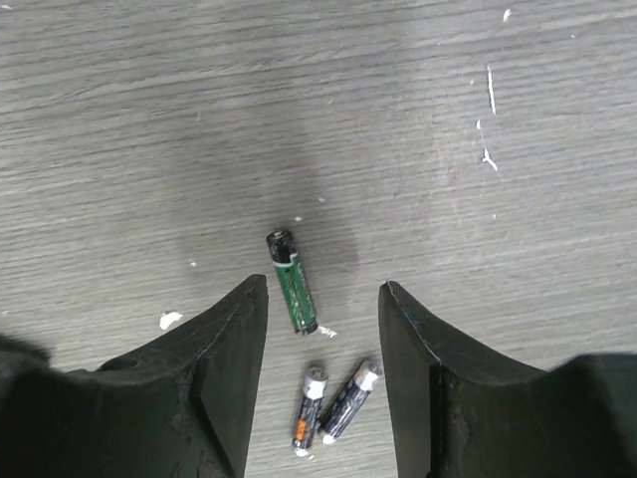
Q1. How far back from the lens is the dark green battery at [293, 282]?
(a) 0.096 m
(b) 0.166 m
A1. b

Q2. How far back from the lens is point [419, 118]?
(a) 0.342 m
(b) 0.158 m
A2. b

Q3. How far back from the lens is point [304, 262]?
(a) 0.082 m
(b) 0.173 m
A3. b

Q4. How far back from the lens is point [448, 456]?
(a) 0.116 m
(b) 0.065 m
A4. b

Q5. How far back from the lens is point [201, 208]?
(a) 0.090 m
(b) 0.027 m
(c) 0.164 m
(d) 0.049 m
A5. c

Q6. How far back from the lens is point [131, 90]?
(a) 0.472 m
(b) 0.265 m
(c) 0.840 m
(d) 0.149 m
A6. d

